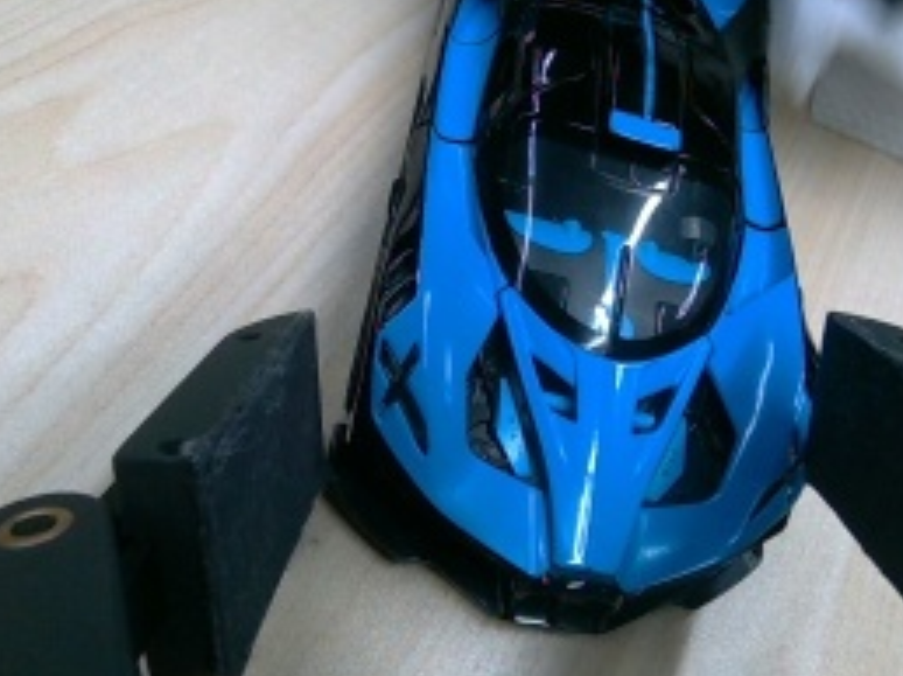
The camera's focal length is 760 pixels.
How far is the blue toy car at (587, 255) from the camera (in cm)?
10.2
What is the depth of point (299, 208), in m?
0.131
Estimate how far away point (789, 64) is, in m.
0.141
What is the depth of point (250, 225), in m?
0.127
